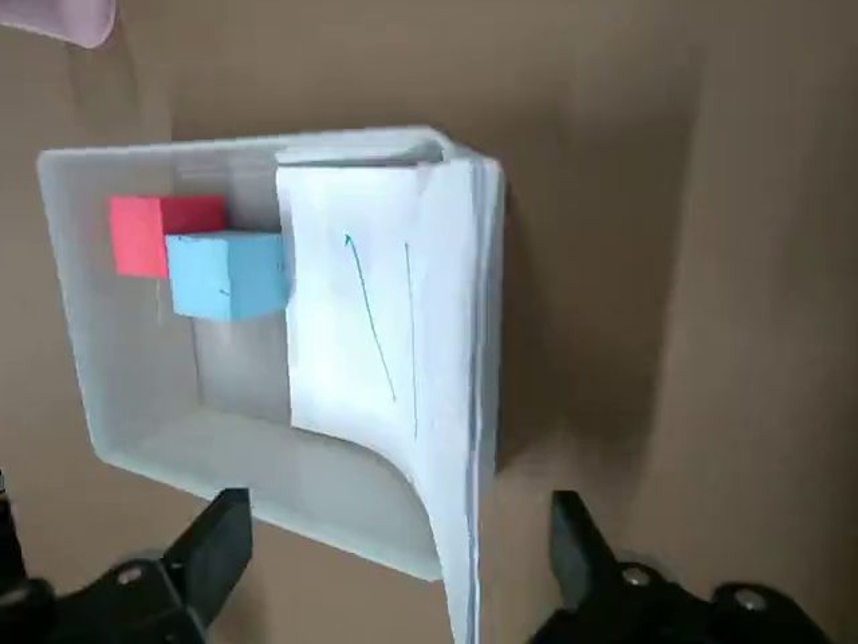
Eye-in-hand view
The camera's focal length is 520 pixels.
To move the red cube at (165,232) off the picture by the shortest route, should it be slid right or left?
[1] right [2] left
Answer:
[2] left
If I widen the canvas only on the side where the red cube at (165,232) lies relative to the gripper, do I extend the right or left edge?
[1] left [2] right
Answer:
[1] left
